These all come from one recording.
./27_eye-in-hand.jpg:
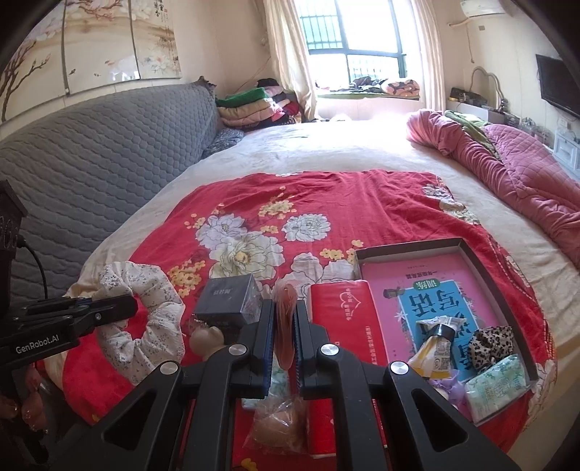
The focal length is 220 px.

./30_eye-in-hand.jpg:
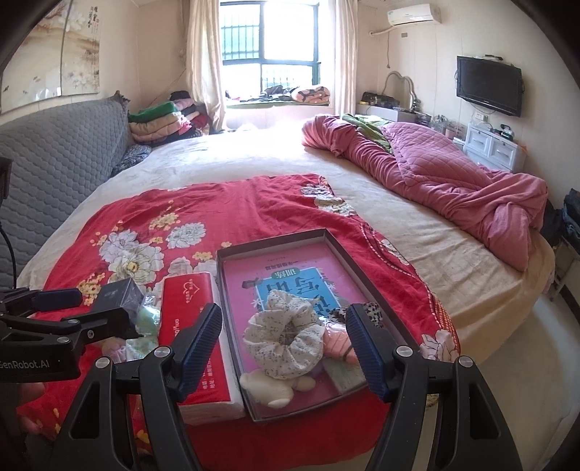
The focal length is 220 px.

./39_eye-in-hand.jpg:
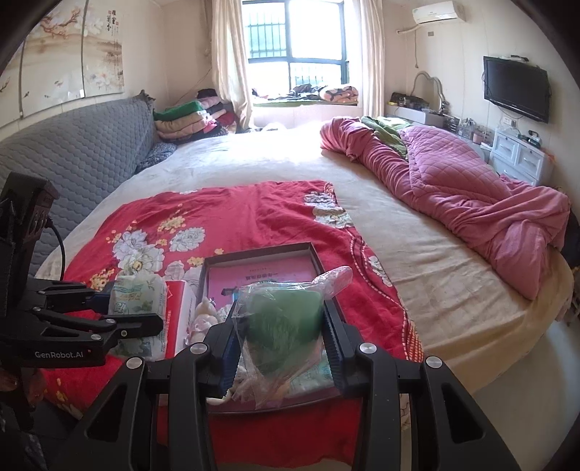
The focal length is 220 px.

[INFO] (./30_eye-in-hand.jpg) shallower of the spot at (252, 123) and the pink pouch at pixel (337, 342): The pink pouch at pixel (337, 342)
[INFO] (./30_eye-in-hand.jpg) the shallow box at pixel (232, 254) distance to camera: 41 centimeters
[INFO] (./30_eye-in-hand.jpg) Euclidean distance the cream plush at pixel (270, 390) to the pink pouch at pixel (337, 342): 9 centimeters
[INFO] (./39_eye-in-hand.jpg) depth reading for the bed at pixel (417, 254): 45 centimeters
